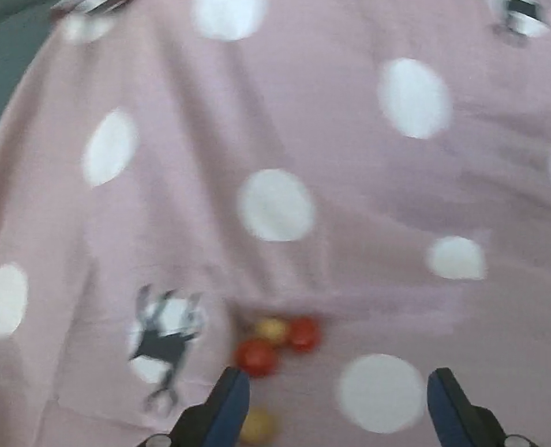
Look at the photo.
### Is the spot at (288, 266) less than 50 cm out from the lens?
Yes

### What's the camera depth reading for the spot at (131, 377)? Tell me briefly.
Roughly 23.8 cm.

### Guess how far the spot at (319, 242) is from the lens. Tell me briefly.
I'd say 30.8 cm.

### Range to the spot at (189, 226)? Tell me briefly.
Close to 28.8 cm.

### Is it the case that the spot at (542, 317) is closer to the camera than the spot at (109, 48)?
Yes

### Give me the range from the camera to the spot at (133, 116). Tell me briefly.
Close to 29.9 cm.

